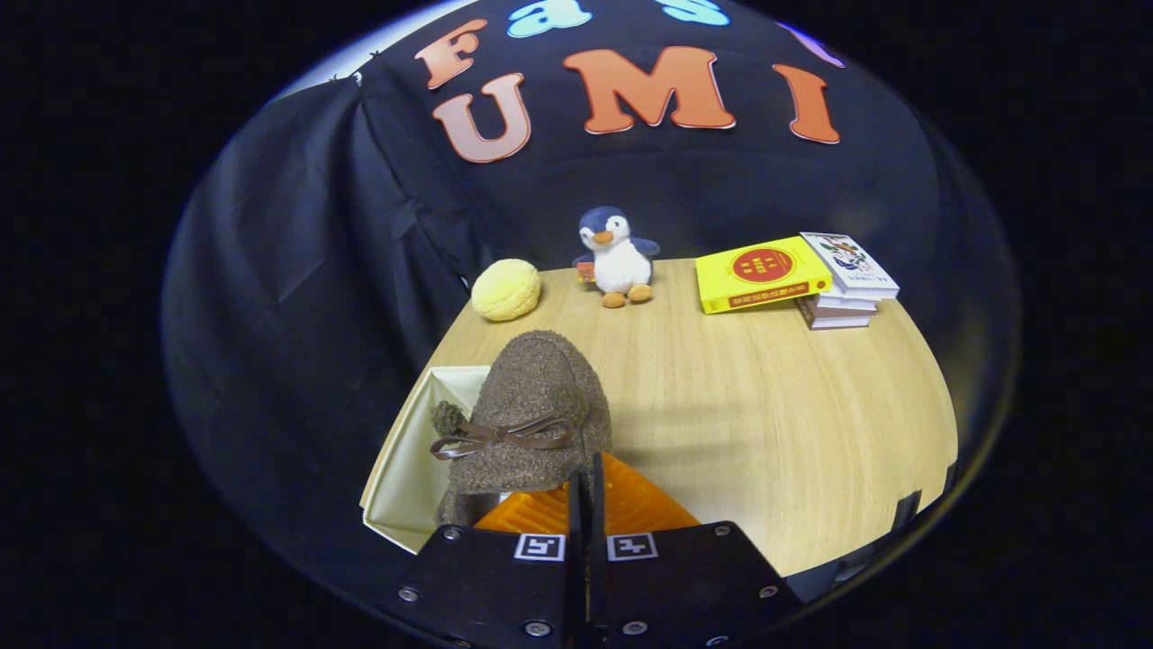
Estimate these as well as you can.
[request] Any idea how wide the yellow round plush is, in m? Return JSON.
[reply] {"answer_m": 0.149}
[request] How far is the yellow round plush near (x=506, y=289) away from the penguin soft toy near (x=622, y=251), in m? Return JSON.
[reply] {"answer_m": 0.255}
